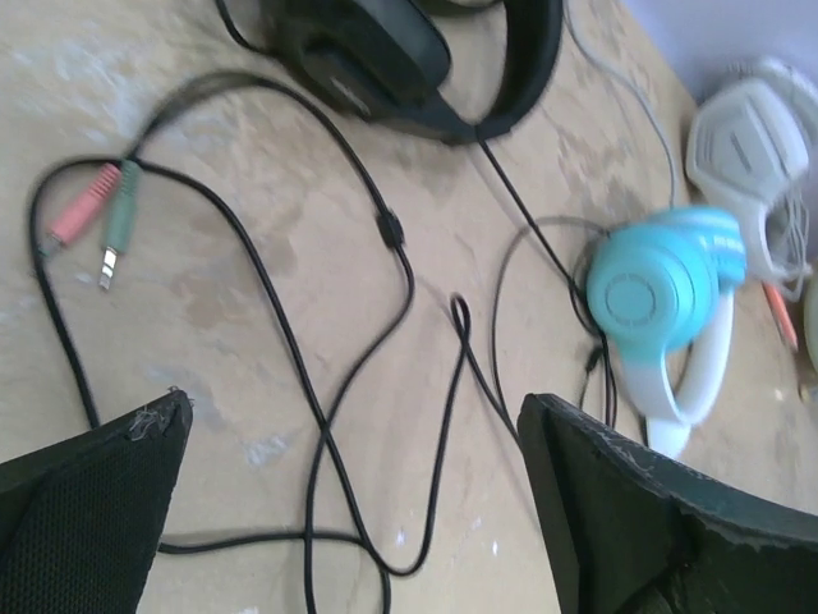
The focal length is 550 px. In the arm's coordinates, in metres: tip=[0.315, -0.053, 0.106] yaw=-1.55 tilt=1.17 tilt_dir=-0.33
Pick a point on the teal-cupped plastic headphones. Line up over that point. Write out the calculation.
Teal-cupped plastic headphones: pixel (667, 267)
Where the gripper would land: (224, 411)
Error right in the image ≈ 0.250 m
Error up in the image ≈ 0.093 m
Image right, in the arm's axes = (cos(yaw), sin(yaw)) = (cos(-1.55), sin(-1.55)) = (0.021, -1.000)
Image up, in the arm's axes = (-sin(yaw), cos(yaw)) = (1.000, 0.021)
Move = error right × image right + error up × image up = 0.250 × (0.021, -1.000) + 0.093 × (1.000, 0.021) = (0.098, -0.248) m
Goal = tip + move = (0.315, -0.053) + (0.098, -0.248) = (0.413, -0.301) m
Distance to move = √(0.098² + (-0.248)²) = 0.267 m
Lined up before the move (within 0.02 m)? 0.267 ≥ 0.02, so no
